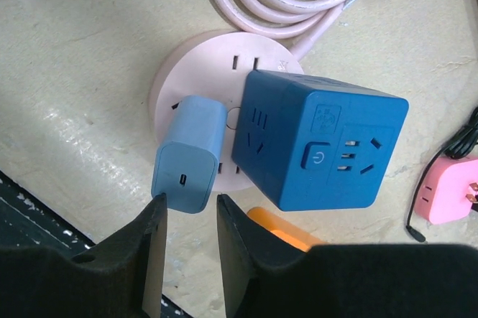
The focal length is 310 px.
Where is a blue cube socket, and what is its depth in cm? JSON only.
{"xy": [321, 124], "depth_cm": 13.7}
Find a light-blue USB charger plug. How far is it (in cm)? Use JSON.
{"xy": [187, 156], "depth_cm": 13.3}
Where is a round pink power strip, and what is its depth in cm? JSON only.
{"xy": [205, 69], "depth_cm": 17.6}
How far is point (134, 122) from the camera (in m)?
0.206
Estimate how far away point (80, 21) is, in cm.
17.7
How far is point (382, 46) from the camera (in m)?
0.230
